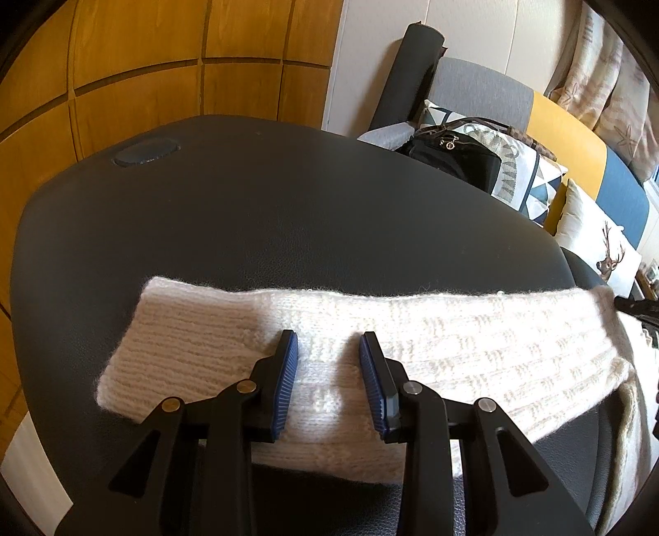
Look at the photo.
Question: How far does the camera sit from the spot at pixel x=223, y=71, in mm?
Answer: 520 mm

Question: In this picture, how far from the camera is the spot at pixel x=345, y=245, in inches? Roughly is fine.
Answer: 7 in

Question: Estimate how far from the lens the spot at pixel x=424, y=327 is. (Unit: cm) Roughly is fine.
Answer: 13 cm

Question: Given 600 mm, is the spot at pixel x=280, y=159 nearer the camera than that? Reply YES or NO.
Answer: YES

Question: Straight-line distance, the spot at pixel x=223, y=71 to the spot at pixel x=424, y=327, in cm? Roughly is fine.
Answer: 82 cm

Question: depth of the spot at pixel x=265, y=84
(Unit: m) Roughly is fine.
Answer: 0.69 m

